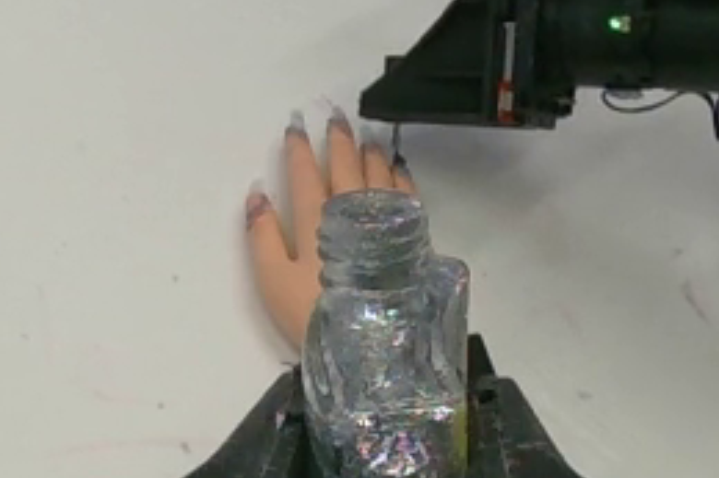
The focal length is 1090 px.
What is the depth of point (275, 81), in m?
0.622
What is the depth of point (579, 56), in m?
0.518
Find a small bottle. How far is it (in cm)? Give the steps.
Location: (383, 357)
Opposite edges: (308, 408), (465, 408)
Span in the image = 465 - 308 = 157 px
Actual span: about 1.8 cm
Distance from the camera = focal length * actual span / span in the image = 1090 * 1.8 / 157 = 12.5 cm
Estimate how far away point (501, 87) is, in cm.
52.5
